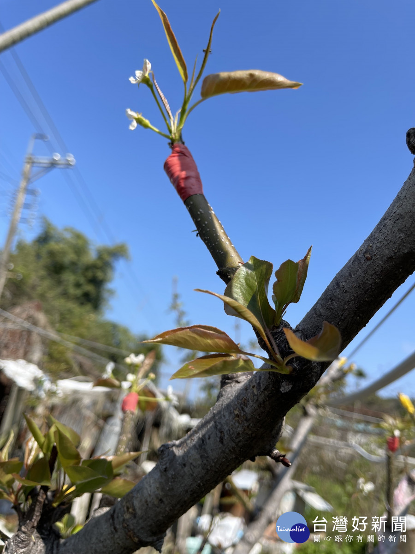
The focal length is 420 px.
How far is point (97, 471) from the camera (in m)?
0.312
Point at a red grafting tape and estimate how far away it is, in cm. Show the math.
Position in the image: (183, 171)
Edge pixels: (174, 144), (191, 195)
Apparent size = √((191 − 174)² + (195 − 144)²) = 54 px
Actual size ≈ 3.7 cm
Depth = focal length × actual size ÷ apparent size = 420 × 3.7 ÷ 54 = 28.8 cm
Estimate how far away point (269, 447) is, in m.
0.277
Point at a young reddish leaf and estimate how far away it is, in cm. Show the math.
Position in the image: (244, 82)
Edge pixels: (202, 85), (301, 82)
Apparent size = √((301 − 202)² + (85 − 82)²) = 99 px
Actual size ≈ 6.2 cm
Depth = focal length × actual size ÷ apparent size = 420 × 6.2 ÷ 99 = 26.3 cm
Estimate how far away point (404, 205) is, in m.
0.216
